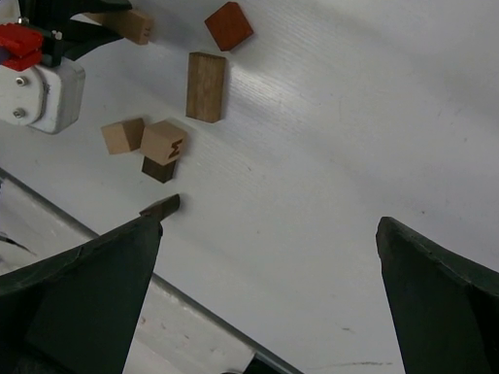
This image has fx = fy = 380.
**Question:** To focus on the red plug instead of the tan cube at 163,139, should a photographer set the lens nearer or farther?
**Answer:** nearer

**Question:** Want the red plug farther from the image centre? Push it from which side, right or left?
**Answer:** right

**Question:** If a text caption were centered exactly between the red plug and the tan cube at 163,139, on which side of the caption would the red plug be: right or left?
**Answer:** left

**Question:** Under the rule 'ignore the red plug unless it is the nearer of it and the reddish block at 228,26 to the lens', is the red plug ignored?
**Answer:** no

